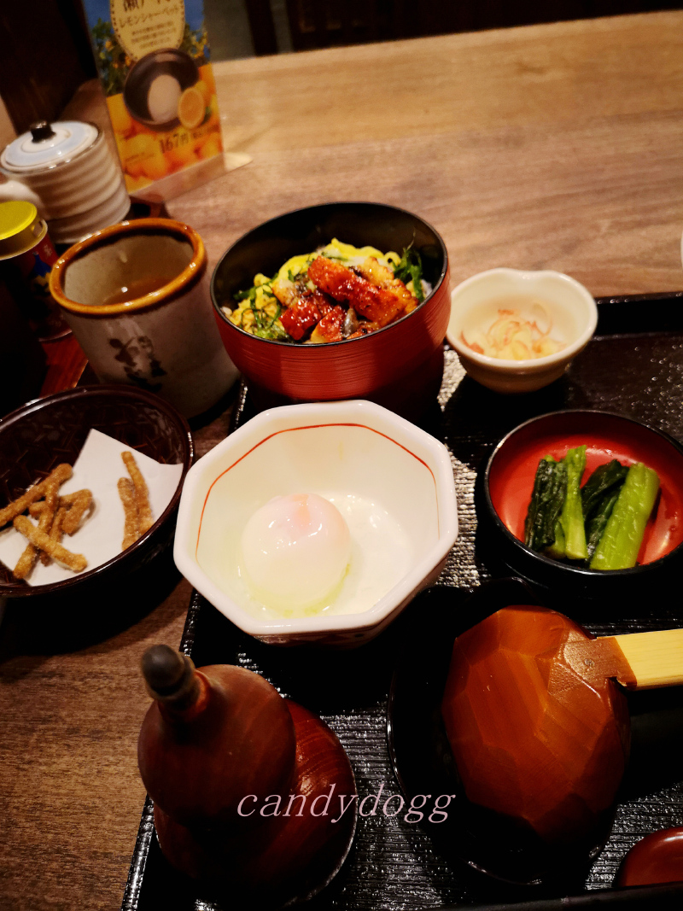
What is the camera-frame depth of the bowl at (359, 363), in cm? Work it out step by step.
Edges: (214, 311), (450, 311)
Actual size parallel to the image plane ≈ 12.9 cm
Size in the image = 450 − 214 = 236 px
Focal length ≈ 710 px
Depth = focal length × actual size ÷ size in the image = 710 × 12.9 ÷ 236 = 38.8 cm
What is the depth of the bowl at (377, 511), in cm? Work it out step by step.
Edges: (176, 523), (457, 523)
Actual size parallel to the image plane ≈ 12.2 cm
Size in the image = 457 − 176 = 281 px
Depth = focal length × actual size ÷ size in the image = 710 × 12.2 ÷ 281 = 30.8 cm
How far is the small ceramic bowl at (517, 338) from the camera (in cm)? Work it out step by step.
Edges: (447, 329), (595, 328)
Actual size parallel to the image plane ≈ 7.9 cm
Size in the image = √((595 − 447)² + (329 − 328)²) = 148 px
Depth = focal length × actual size ÷ size in the image = 710 × 7.9 ÷ 148 = 37.9 cm
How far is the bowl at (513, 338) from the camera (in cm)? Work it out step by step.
Edges: (447, 327), (595, 327)
Actual size parallel to the image plane ≈ 7.9 cm
Size in the image = 595 − 447 = 148 px
Depth = focal length × actual size ÷ size in the image = 710 × 7.9 ÷ 148 = 37.9 cm
